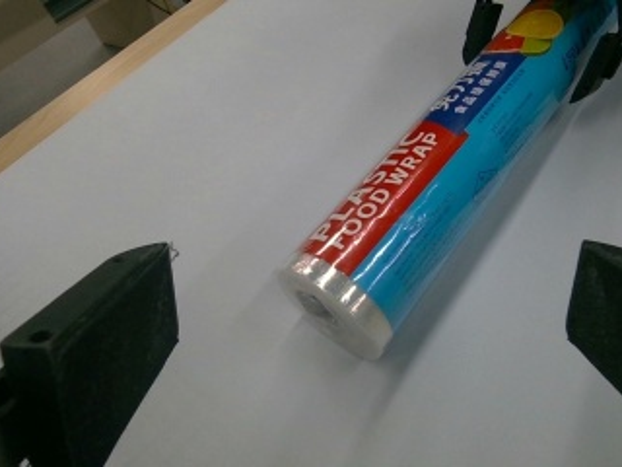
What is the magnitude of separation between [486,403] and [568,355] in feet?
0.145

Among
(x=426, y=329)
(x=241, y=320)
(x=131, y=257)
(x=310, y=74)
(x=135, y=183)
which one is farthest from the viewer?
(x=310, y=74)

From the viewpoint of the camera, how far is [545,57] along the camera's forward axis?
232 mm

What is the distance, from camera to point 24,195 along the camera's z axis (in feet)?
1.107

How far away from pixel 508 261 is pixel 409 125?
12.6 centimetres

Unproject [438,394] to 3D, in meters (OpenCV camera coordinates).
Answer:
(0.058, 0.072, 0.188)

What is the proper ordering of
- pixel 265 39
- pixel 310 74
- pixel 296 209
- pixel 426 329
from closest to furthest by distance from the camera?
1. pixel 426 329
2. pixel 296 209
3. pixel 310 74
4. pixel 265 39

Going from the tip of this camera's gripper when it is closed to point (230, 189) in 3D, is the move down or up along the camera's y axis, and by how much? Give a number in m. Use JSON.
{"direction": "up", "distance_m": 0.038}

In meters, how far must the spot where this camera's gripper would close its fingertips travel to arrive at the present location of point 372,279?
0.065

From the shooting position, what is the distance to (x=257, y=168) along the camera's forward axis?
0.302 meters

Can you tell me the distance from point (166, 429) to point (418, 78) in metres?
0.292

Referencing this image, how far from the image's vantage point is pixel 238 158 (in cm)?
31.2

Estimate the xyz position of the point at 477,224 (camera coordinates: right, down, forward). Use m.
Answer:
(0.095, -0.005, 0.237)

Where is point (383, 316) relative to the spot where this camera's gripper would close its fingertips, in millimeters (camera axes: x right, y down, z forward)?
(17, 27, 63)

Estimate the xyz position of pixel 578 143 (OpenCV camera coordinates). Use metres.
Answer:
(0.167, -0.057, 0.257)

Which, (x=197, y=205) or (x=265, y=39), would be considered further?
(x=265, y=39)

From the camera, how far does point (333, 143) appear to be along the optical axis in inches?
11.91

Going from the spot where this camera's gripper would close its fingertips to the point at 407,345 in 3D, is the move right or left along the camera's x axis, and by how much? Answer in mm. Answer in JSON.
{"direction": "right", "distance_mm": 34}

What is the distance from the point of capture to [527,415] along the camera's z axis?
17.5 cm

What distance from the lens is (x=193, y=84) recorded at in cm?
38.8

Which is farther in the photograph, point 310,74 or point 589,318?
point 310,74

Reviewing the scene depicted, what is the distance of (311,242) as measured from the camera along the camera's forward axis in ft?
0.618

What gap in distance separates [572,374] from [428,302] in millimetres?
70

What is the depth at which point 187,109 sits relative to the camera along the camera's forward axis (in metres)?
0.364

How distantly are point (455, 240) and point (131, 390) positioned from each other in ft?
0.535

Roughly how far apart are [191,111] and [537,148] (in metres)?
0.269

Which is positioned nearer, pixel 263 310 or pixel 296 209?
pixel 263 310
